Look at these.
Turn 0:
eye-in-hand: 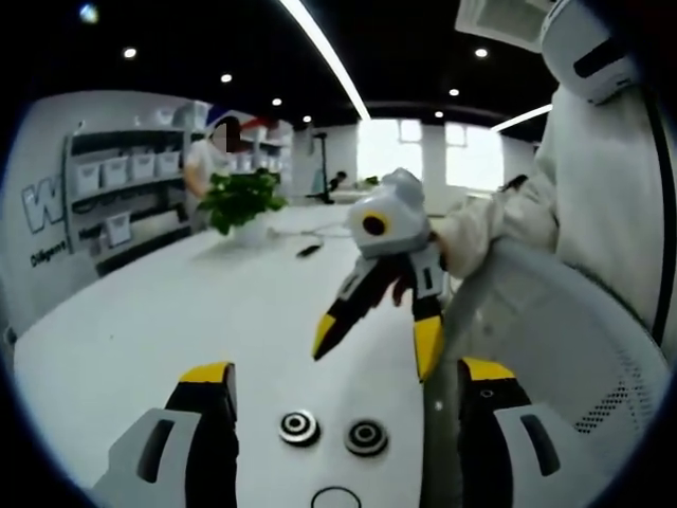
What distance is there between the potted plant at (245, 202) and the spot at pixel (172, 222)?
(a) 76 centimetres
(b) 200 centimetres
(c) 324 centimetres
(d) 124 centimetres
b
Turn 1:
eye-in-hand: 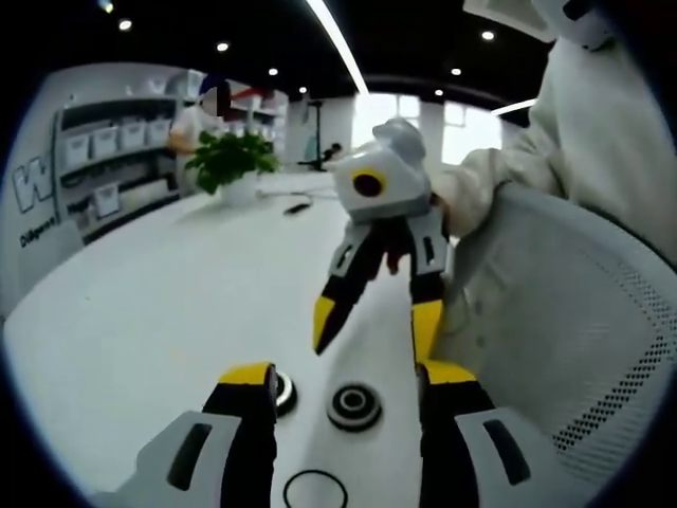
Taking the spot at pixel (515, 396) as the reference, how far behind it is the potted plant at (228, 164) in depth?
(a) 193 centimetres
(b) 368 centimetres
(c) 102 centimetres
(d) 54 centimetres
d
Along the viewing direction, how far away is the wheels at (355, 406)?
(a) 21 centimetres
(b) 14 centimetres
b
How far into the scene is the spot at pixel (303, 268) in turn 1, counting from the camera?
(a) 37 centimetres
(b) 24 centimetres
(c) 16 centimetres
a
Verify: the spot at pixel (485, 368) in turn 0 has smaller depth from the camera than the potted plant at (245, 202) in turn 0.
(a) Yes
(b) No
a
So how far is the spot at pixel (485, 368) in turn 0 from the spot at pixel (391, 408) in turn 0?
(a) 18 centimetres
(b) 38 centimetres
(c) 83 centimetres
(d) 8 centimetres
a
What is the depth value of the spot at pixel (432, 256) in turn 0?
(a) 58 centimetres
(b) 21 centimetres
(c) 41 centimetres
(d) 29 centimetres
b
